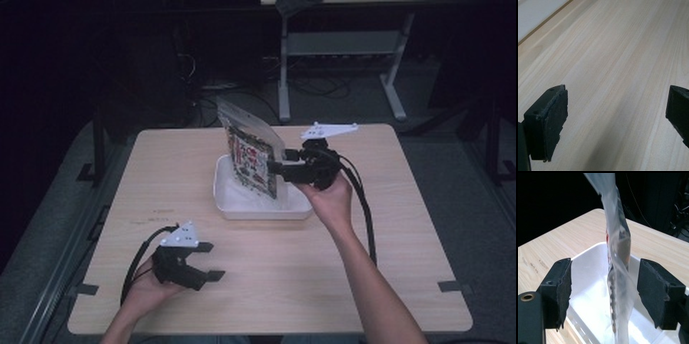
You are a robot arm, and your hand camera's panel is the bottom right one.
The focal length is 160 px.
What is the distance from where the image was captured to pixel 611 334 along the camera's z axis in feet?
0.859

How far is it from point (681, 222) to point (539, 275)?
4.697 ft

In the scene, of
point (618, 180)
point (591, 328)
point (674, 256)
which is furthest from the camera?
point (618, 180)

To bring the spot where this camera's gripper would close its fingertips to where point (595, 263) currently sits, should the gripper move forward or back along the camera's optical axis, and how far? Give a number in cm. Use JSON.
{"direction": "forward", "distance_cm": 20.0}

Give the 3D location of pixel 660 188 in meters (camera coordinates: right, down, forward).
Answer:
(0.427, -0.533, 1.212)

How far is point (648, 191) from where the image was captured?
50.35 inches

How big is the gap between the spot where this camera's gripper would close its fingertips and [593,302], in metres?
0.212

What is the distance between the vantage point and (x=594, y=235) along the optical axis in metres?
0.484

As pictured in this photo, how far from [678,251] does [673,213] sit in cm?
108.6

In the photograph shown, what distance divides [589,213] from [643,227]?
22.1 cm

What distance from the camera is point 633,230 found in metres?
0.486

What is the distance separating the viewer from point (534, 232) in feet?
2.830

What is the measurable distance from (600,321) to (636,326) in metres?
0.063

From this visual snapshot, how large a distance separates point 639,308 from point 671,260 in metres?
0.155

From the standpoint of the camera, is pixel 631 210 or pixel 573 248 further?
pixel 631 210

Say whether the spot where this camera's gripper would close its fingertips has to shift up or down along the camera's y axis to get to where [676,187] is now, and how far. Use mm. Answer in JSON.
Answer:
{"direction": "up", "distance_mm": 512}

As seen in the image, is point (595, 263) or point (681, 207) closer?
point (595, 263)

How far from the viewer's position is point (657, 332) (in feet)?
0.840

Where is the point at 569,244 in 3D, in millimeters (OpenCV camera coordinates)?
(-102, -42, 461)

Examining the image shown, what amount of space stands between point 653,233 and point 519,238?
0.721 m

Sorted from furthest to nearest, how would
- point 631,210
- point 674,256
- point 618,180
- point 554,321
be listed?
1. point 631,210
2. point 618,180
3. point 674,256
4. point 554,321

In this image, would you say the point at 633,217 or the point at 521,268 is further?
the point at 633,217

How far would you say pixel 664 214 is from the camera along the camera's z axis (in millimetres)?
1304

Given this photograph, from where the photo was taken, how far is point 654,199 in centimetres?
128.6

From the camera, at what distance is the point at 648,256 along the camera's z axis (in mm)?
396

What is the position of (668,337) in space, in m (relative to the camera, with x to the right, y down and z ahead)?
(0.101, 0.123, 0.250)

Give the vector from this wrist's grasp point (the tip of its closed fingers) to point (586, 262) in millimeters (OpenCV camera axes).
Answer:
(-31, 1, 183)
